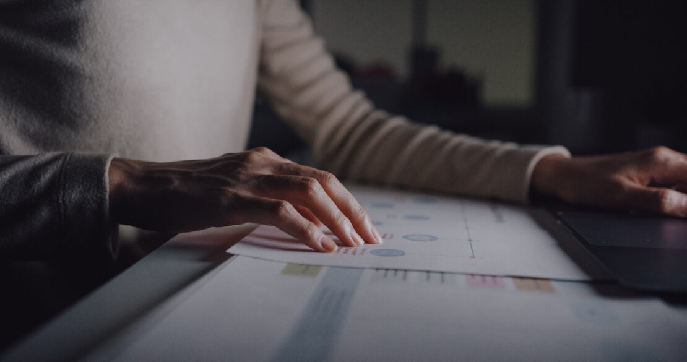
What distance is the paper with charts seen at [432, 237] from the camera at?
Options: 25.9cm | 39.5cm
39.5cm
